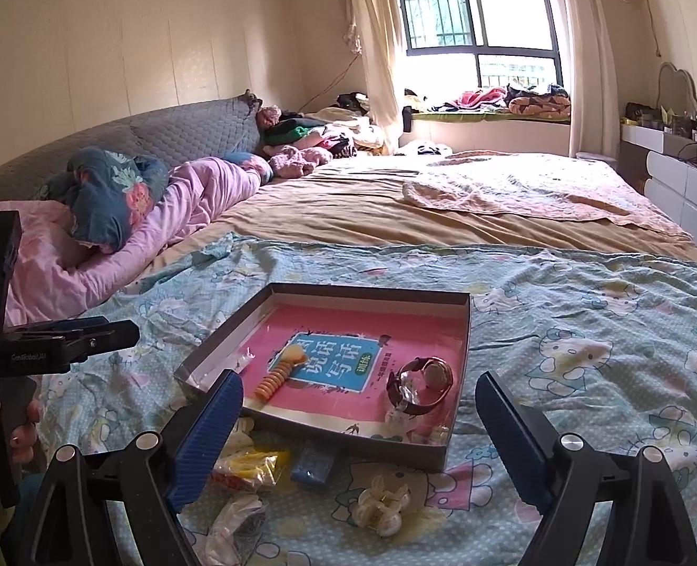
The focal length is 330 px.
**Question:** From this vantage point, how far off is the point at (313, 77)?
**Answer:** 8.7 ft

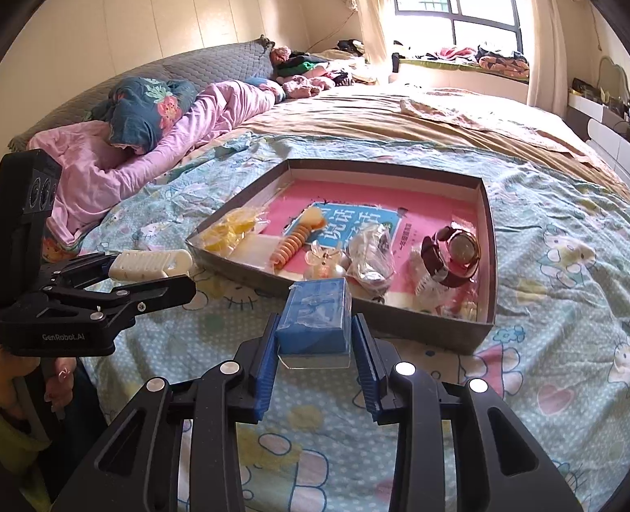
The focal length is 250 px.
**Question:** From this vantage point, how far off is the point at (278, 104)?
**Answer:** 4.3 ft

